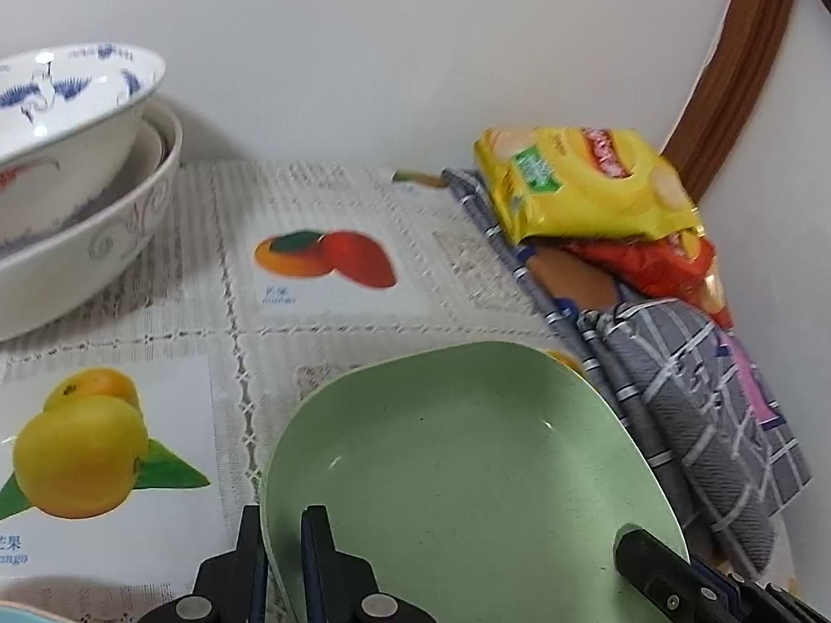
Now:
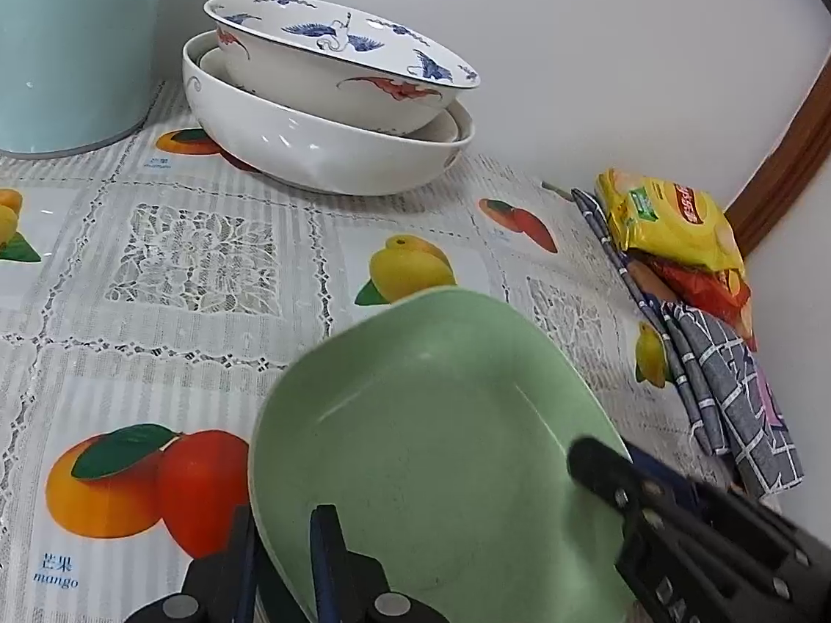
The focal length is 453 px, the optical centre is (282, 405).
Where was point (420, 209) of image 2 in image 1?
[142, 302]
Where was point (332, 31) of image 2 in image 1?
[33, 90]
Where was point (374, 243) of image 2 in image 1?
[34, 404]
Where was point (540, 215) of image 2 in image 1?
[375, 229]
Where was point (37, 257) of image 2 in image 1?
out of view
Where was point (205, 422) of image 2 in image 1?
out of view
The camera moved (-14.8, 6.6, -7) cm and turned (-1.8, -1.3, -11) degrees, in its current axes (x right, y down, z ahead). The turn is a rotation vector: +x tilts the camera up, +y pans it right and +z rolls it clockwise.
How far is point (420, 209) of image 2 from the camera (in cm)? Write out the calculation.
Same point in image 1: (142, 302)
Lens distortion: too large to triangulate
Depth by eye ≈ 27.9 cm
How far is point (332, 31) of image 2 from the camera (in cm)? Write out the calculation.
Same point in image 1: (33, 90)
Lens distortion: too large to triangulate
Depth by eye ≈ 26.3 cm
